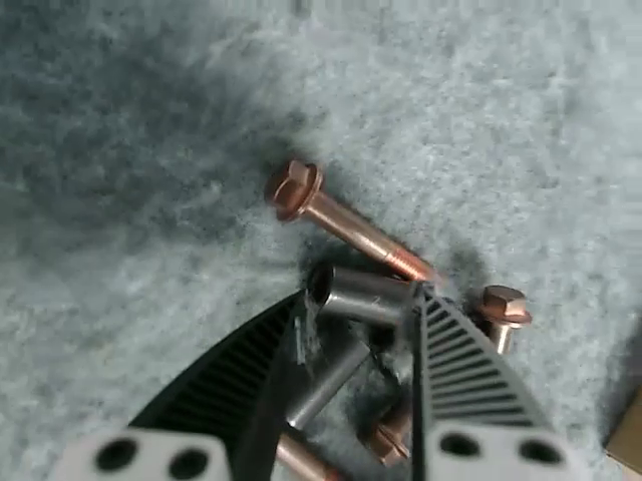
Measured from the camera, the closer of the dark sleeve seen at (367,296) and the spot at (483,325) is the dark sleeve seen at (367,296).
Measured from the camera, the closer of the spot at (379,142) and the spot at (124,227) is the spot at (124,227).
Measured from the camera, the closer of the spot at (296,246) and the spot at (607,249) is the spot at (296,246).
